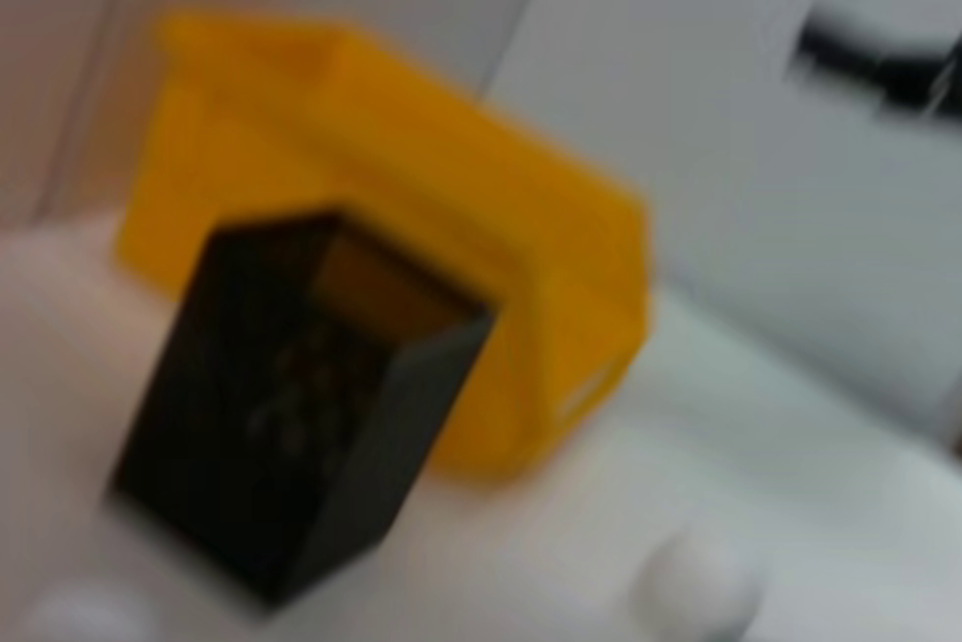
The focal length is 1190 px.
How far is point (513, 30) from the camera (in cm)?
89.9
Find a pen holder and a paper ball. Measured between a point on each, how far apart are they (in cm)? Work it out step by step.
Pen holder: at (297, 399), depth ≈ 35.9 cm
Paper ball: at (697, 588), depth ≈ 46.2 cm
Difference across the image ≈ 15.2 cm
Depth difference = 46.2 - 35.9 = 10.3 cm
Distance = √(difference across the image² + depth difference²) = √(15.2² + 10.3²) = 18.4 cm
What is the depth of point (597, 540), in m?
0.515
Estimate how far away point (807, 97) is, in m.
0.852
